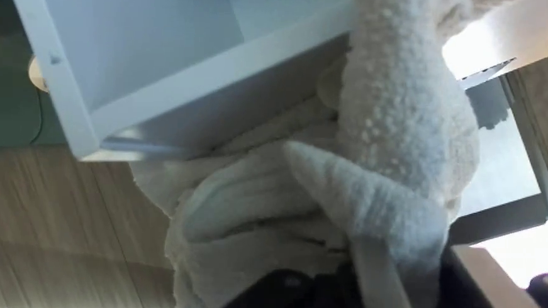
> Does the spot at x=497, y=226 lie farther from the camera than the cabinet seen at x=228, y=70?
Yes.
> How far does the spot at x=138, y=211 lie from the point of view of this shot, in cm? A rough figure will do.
302 cm.
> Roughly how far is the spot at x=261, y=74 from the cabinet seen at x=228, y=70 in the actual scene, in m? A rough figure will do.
0.01 m.
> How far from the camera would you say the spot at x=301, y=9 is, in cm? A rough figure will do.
39 cm.
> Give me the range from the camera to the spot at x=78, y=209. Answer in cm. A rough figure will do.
267 cm.
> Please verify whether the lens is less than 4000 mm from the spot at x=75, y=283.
Yes.
